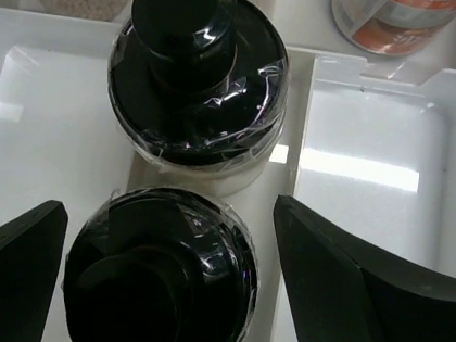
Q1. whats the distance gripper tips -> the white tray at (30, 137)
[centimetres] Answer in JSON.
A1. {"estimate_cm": 13.7}

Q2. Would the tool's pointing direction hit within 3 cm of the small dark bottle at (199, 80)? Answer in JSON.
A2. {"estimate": false}

